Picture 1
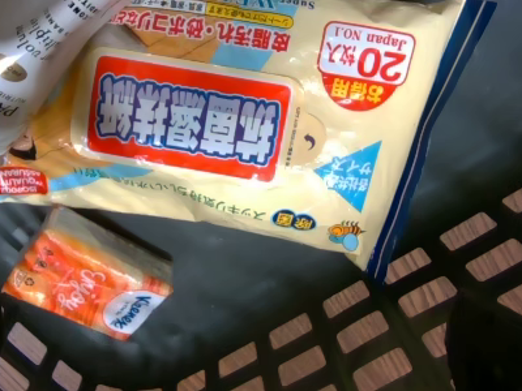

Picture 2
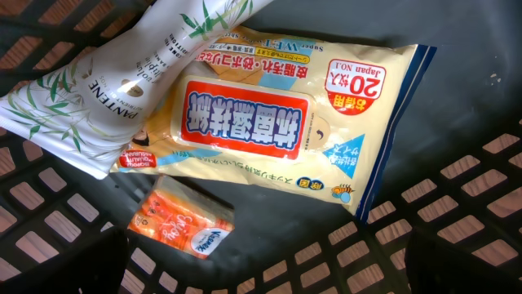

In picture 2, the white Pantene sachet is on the left.
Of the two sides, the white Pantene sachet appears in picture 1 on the left.
